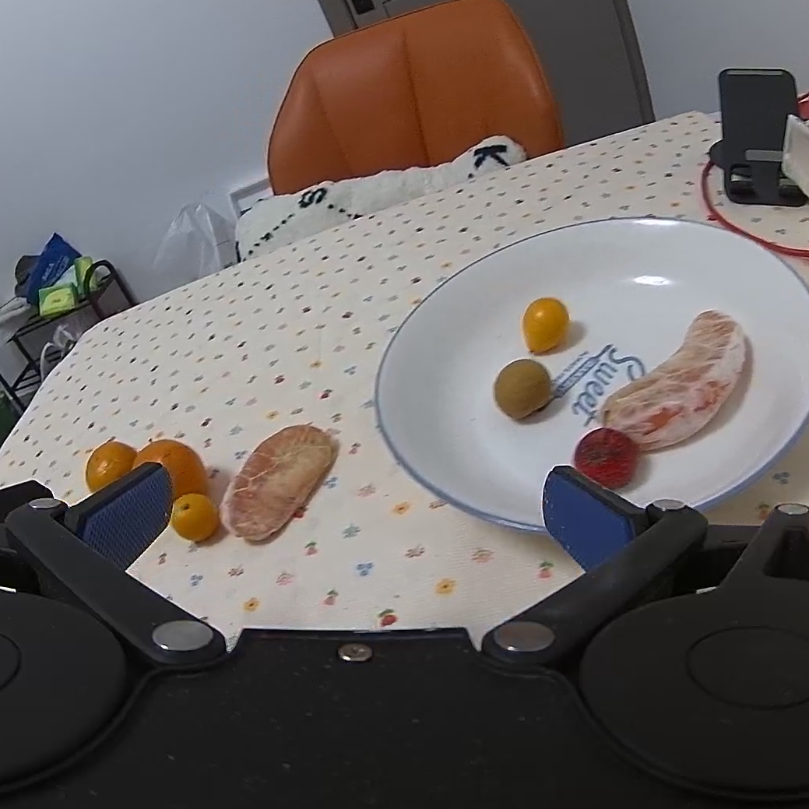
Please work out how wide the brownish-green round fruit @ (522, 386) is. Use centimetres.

2.8 cm

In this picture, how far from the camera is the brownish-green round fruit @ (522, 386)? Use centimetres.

25.1 cm

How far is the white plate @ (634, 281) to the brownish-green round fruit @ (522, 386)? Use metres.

0.101 m

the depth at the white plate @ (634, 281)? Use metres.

0.290 m

